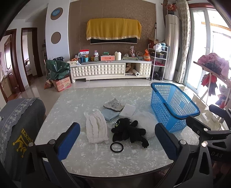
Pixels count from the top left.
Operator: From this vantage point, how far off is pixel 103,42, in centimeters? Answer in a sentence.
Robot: The distance from the camera to pixel 103,42 is 158.1 centimeters.
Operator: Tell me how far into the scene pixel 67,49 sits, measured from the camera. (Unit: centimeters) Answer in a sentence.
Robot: The distance between the lens and pixel 67,49 is 157.7 centimeters.
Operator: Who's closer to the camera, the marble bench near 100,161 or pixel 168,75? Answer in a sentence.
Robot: Of pixel 168,75 and the marble bench near 100,161, the one nearer the lens is the marble bench near 100,161.
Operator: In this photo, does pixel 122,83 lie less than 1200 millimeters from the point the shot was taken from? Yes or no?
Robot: no
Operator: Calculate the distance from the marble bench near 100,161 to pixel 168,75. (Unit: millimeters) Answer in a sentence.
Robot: The 3D distance between the marble bench near 100,161 and pixel 168,75 comes to 2115 millimeters.
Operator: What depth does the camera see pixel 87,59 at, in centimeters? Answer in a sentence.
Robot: The camera is separated from pixel 87,59 by 149.7 centimeters.
